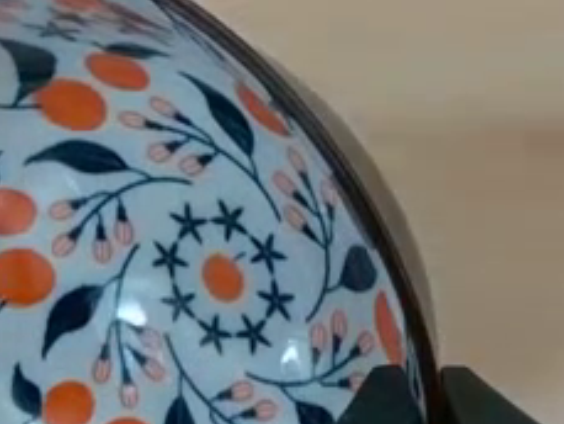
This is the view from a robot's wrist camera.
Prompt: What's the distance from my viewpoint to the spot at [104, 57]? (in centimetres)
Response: 13.1 cm.

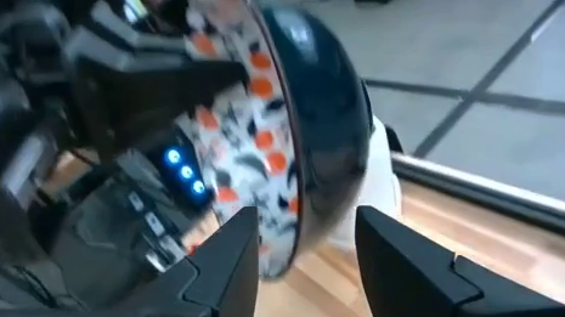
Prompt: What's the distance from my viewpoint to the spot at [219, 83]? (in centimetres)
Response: 19.9 cm.

